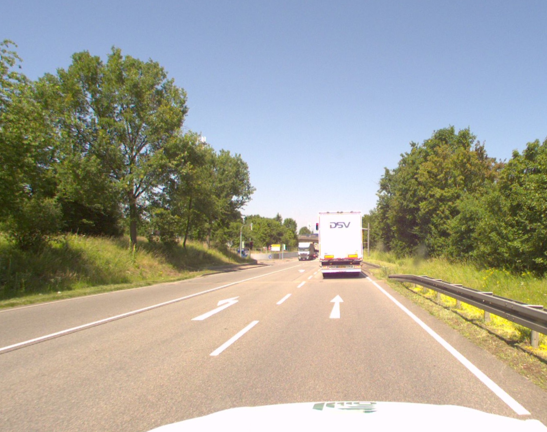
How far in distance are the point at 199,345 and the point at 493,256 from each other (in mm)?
13842

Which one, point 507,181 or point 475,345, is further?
point 507,181

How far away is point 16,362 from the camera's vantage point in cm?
613

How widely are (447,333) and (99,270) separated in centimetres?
2164

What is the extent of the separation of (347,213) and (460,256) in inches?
276

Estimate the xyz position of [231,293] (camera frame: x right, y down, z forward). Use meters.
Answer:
(-1.47, 2.99, 15.44)

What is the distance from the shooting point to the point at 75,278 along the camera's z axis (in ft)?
70.2

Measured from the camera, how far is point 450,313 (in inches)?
335

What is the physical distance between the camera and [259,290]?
652 inches

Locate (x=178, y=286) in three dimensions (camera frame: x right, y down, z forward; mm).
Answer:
(-4476, 3506, 20245)

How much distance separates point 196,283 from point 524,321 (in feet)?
61.6

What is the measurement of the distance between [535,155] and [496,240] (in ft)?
11.7

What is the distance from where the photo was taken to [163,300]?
548 inches

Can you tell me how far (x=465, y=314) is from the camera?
8.21 meters

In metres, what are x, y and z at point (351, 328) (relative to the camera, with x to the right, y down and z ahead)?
(1.60, 2.22, 7.51)

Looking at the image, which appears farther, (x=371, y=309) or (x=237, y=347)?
(x=371, y=309)

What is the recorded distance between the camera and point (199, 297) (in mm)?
14201

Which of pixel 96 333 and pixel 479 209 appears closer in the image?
pixel 96 333

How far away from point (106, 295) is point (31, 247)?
811 cm

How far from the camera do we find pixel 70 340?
7626 millimetres

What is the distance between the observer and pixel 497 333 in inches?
246

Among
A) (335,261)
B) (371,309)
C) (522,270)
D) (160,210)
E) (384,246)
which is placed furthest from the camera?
(384,246)

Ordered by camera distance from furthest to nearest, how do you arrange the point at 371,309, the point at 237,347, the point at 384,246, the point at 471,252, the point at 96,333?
the point at 384,246 > the point at 471,252 > the point at 371,309 > the point at 96,333 > the point at 237,347
